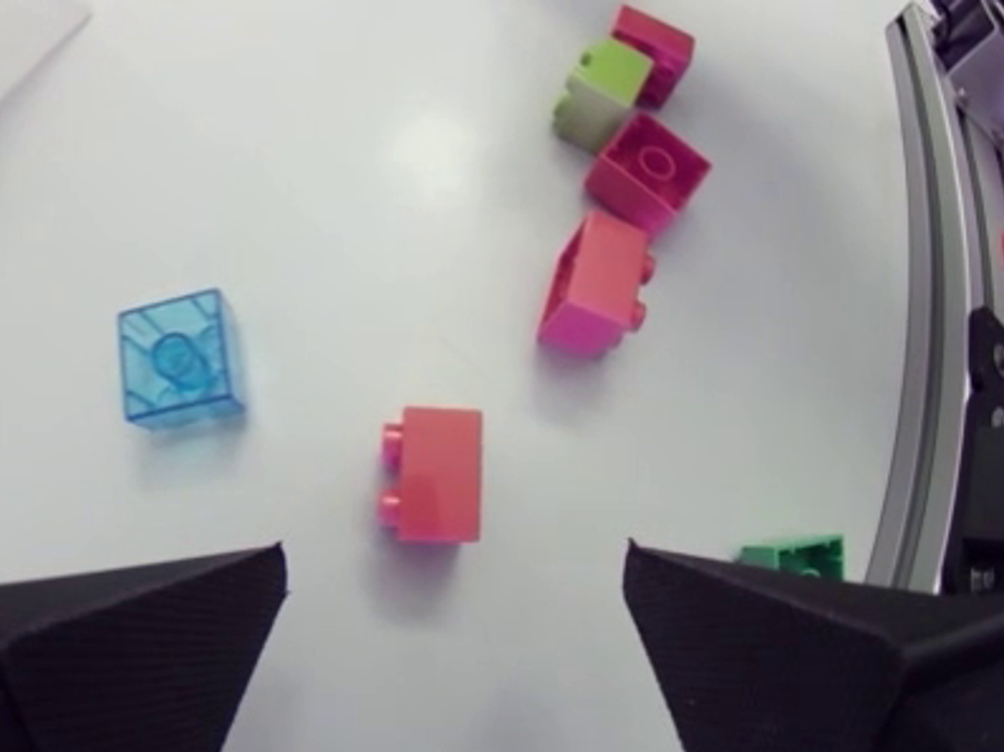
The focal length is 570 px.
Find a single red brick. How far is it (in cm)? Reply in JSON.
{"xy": [435, 475], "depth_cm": 13.4}
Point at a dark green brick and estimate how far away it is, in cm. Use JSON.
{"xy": [795, 556], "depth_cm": 16.0}
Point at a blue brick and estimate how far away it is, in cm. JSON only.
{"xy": [182, 362], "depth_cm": 14.2}
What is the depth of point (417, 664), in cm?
15.4
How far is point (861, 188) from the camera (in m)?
0.212
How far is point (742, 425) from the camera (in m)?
0.179
